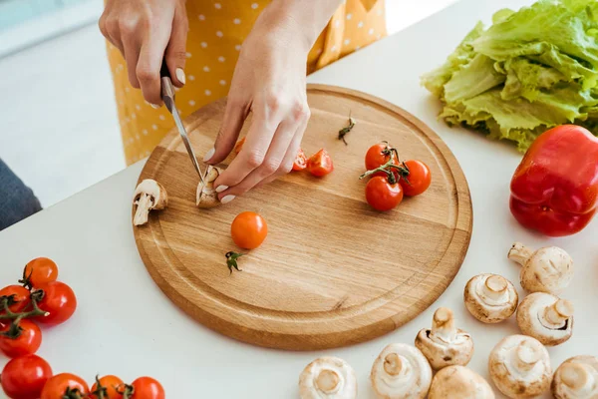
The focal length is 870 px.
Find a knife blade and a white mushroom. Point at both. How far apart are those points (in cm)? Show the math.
Knife blade: pixel (175, 115), depth ≈ 83.3 cm
White mushroom: pixel (543, 268), depth ≈ 77.5 cm
Gap in the image plane ≈ 36.6 cm
Depth gap = 83.3 - 77.5 = 5.8 cm
Total distance = √(gap in the image plane² + depth gap²) = √(36.6² + 5.8²) = 37.1 cm
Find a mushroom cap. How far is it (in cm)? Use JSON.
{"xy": [545, 321], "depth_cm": 74.2}
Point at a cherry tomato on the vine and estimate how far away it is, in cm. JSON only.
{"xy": [56, 303], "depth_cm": 75.2}
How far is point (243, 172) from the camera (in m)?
0.805
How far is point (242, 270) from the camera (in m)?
0.800
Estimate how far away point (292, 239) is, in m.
0.828
